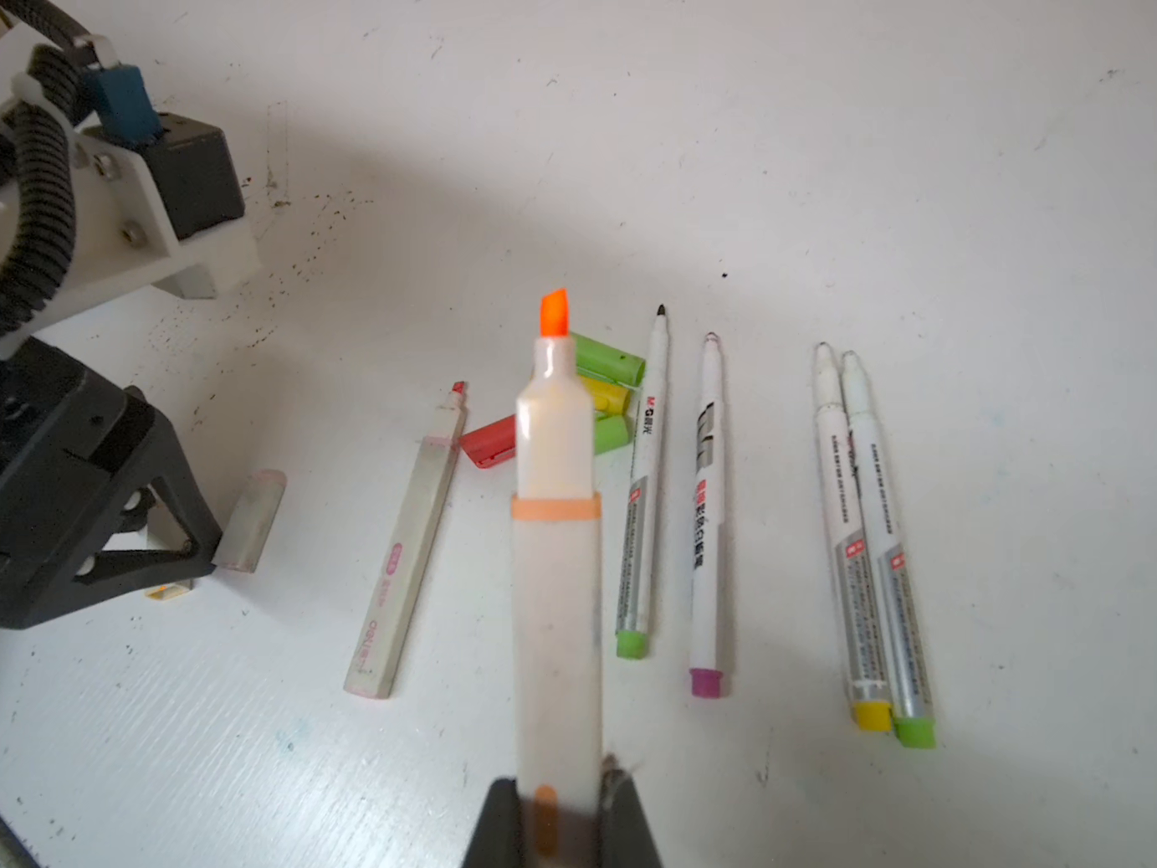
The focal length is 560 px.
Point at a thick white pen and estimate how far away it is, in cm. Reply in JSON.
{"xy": [635, 598], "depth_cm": 19.1}
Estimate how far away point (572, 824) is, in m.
0.081
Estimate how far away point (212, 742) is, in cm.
20.3
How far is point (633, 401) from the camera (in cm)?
22.6
